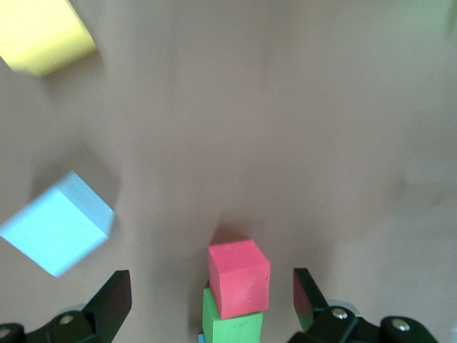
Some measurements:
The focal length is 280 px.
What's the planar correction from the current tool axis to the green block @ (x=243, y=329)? 28 mm to the right, then 141 mm down
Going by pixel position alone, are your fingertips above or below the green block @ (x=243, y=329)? above
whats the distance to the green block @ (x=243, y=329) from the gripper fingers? ~203 mm
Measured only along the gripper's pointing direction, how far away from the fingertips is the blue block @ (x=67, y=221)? ~81 mm
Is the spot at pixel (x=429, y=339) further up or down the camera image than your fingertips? down
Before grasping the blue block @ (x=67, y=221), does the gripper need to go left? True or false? true
